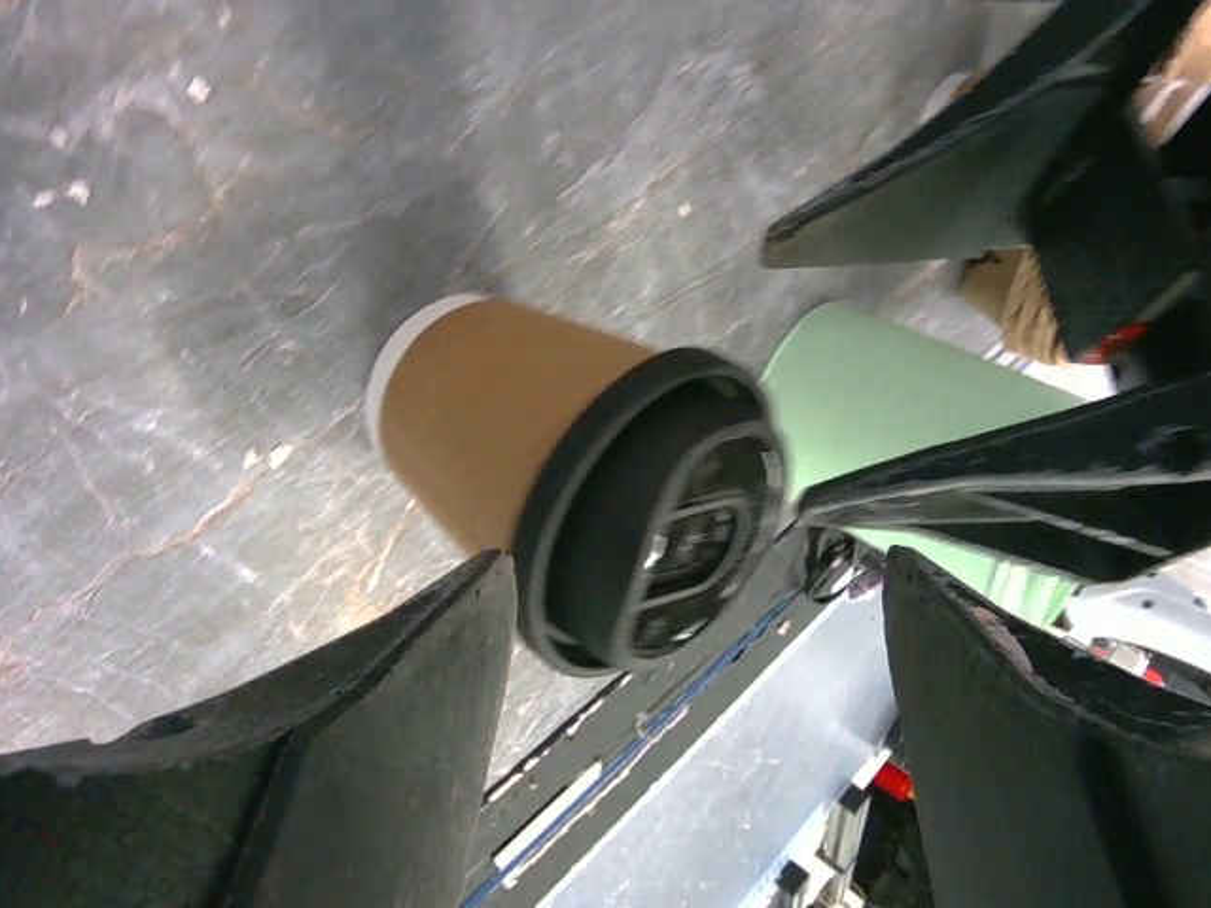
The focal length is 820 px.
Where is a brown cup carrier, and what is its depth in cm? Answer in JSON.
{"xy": [583, 449], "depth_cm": 17.2}
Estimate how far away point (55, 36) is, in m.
0.149
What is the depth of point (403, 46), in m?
0.198
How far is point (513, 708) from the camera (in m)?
0.353
